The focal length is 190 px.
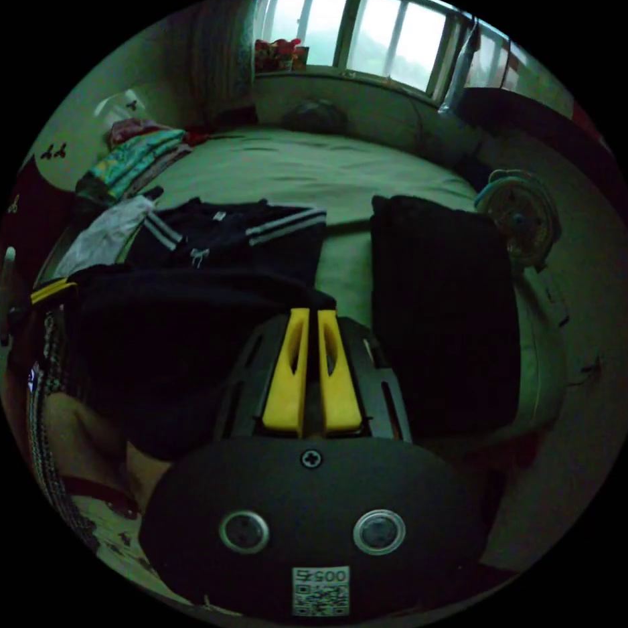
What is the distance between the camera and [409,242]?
23.2 cm

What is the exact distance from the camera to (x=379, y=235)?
288 mm

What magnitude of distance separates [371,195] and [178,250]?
51.9cm

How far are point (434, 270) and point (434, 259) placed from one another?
17 mm

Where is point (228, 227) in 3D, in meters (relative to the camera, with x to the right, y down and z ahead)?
(-0.184, -0.185, 0.356)

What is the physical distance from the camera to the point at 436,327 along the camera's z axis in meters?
0.179

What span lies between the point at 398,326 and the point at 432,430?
12.7cm

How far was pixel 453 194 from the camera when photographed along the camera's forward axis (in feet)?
2.077

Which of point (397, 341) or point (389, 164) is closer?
point (397, 341)

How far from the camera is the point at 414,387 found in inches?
6.64

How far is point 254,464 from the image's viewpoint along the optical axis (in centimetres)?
4.2

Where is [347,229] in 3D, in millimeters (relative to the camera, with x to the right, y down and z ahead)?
(72, -182, 375)

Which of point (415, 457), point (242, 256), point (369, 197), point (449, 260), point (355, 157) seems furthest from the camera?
point (355, 157)

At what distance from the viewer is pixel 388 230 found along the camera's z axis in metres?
0.266

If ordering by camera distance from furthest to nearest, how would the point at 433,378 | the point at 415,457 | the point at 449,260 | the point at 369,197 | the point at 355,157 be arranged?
the point at 355,157 > the point at 369,197 > the point at 449,260 > the point at 433,378 > the point at 415,457

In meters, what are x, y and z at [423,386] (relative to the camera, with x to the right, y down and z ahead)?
(0.114, 0.075, 0.166)

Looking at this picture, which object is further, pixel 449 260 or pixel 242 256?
pixel 242 256

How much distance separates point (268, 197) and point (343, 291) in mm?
333

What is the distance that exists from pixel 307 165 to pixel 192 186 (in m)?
0.407

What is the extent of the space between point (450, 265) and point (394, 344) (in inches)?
5.08

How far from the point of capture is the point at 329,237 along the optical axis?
366mm

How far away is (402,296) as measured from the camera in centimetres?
21.2
